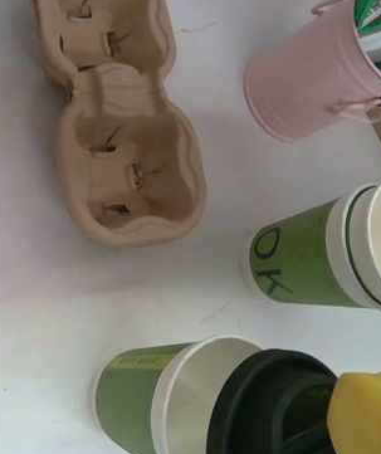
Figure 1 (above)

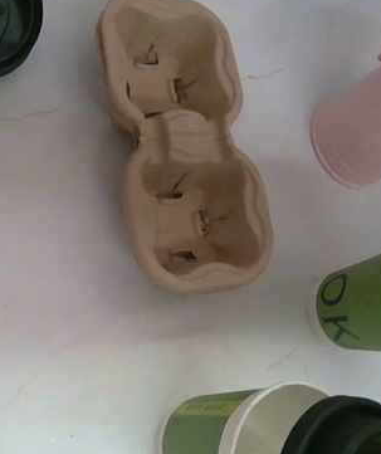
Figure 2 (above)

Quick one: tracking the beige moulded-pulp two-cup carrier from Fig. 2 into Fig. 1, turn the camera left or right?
left
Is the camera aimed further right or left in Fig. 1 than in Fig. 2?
right
